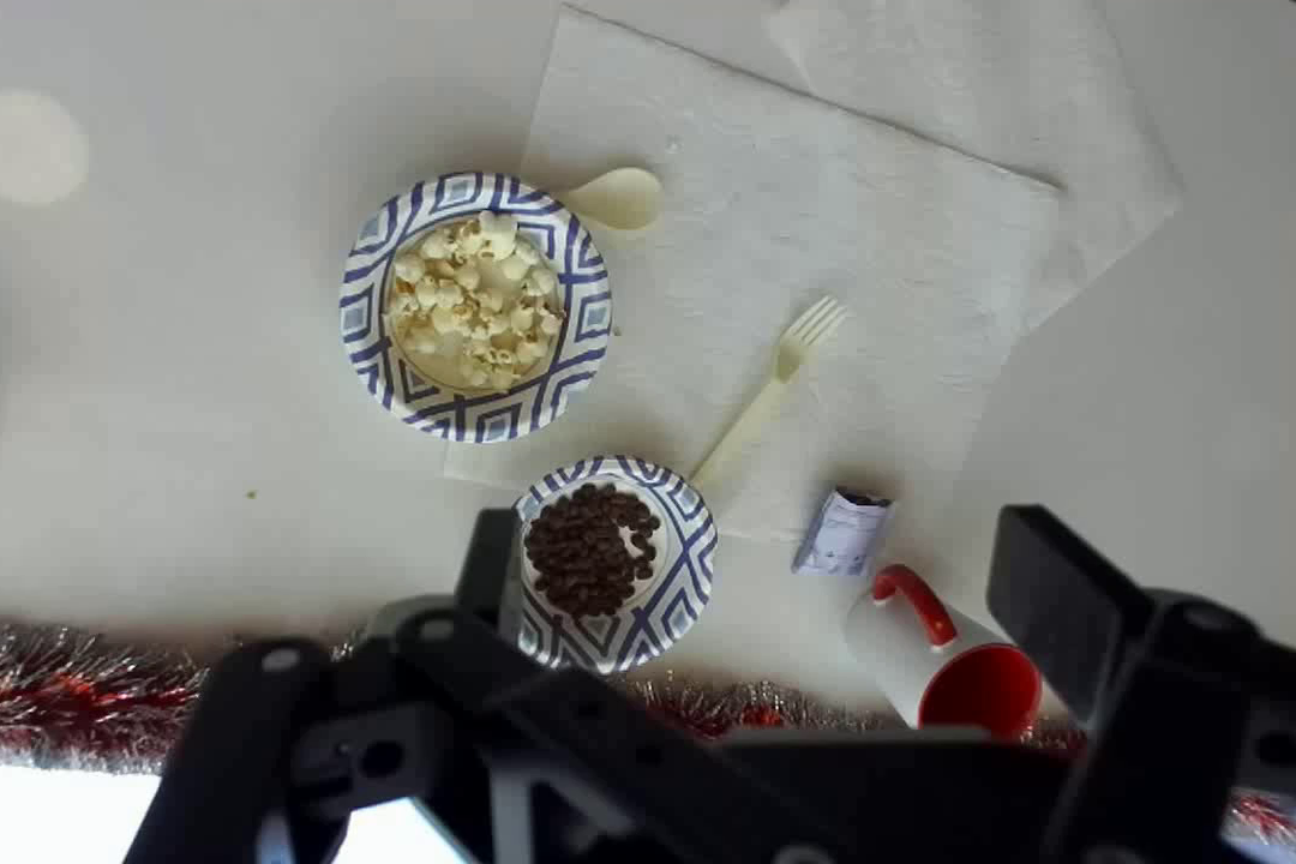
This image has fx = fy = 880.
Input: Does the small packet located at [844, 531] have a width larger than 2.8cm? Reply YES or NO.
Output: YES.
Input: Find the depth of the fork located at [768, 390]. No need to be exact.
Output: I'd estimate 58cm.
Input: the depth at the small packet located at [844, 531]? No need to be exact.
Output: Somewhere near 60cm.
